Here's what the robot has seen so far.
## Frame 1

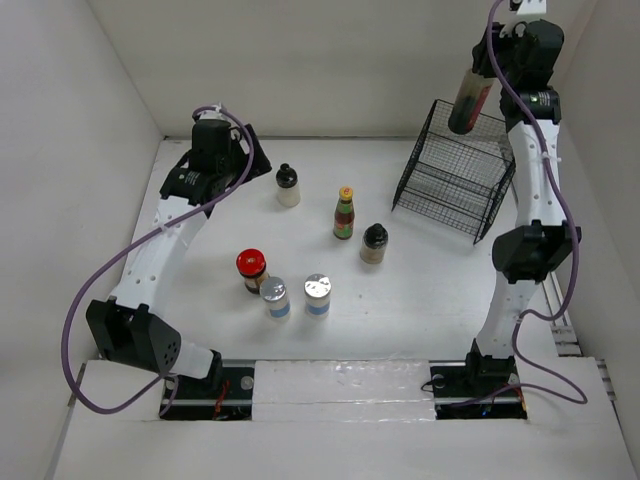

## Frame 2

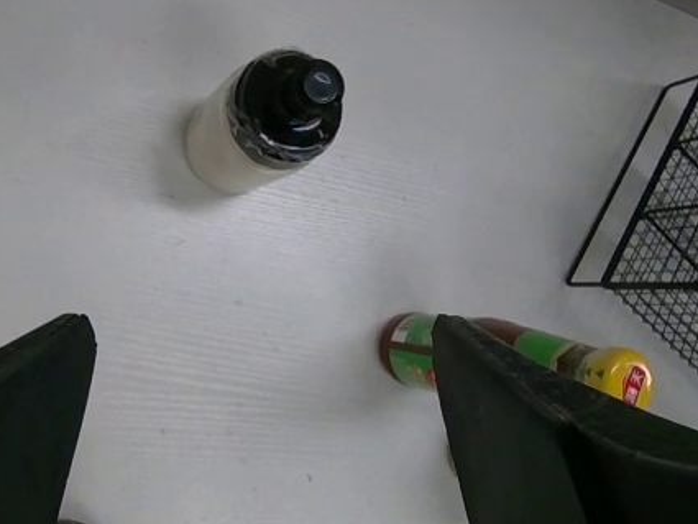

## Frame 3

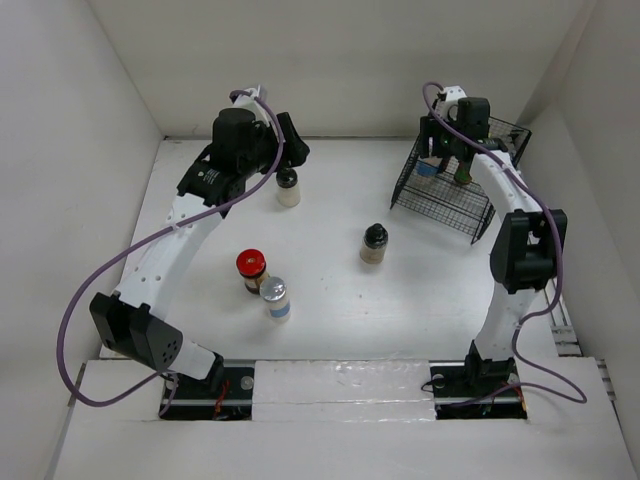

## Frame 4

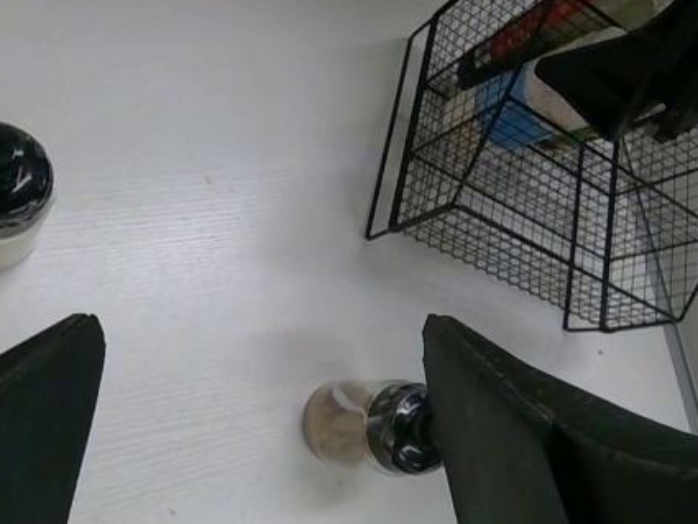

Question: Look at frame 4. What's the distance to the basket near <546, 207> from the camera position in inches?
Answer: approximately 26.8 in

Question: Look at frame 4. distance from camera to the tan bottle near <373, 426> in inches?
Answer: approximately 16.3 in

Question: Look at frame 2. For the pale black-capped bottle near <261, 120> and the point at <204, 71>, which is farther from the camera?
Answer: the point at <204, 71>

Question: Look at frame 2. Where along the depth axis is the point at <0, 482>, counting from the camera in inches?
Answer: approximately 3.8 in

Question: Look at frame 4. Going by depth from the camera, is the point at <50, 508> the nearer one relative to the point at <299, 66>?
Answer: yes

